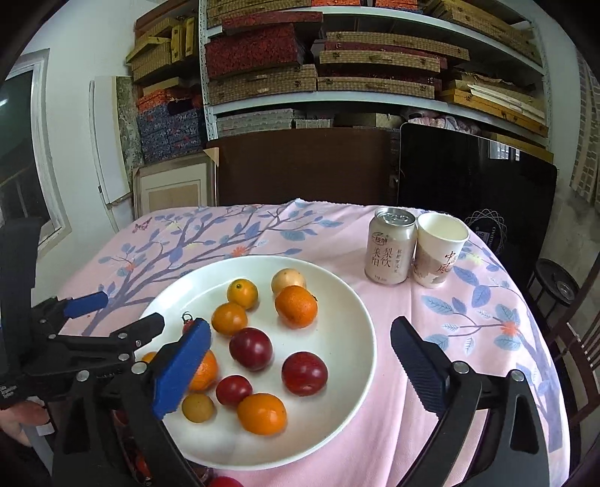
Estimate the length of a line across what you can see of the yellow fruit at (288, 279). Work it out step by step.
Physical size ~ 3.8 cm
Endpoints: (271, 284), (302, 276)
Size in the image = sqrt((302 - 271)**2 + (284 - 276)**2) = 32 px
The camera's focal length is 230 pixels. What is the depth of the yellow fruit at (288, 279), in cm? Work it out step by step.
Distance from the camera = focal length * physical size / size in the image = 230 * 3.8 / 32 = 27.3 cm
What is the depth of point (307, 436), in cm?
13.2
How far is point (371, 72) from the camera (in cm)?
76.2
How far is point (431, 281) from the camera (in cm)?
27.3
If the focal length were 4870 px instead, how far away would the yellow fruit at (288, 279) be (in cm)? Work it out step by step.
Distance from the camera = focal length * physical size / size in the image = 4870 * 3.8 / 32 = 578.3 cm
